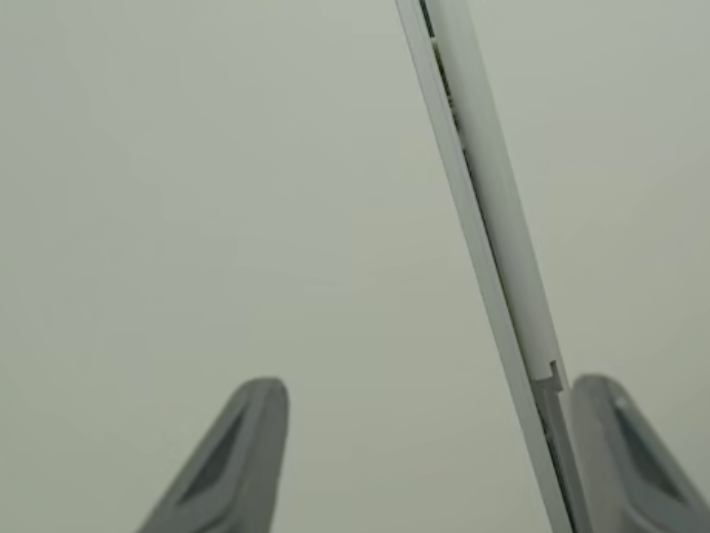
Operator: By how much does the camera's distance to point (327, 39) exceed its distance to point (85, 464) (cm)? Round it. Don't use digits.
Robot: Eleven centimetres.
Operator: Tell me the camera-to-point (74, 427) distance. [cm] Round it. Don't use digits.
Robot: Fifty-eight centimetres.
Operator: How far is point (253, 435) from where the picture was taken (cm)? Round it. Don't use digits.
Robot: Ten centimetres.
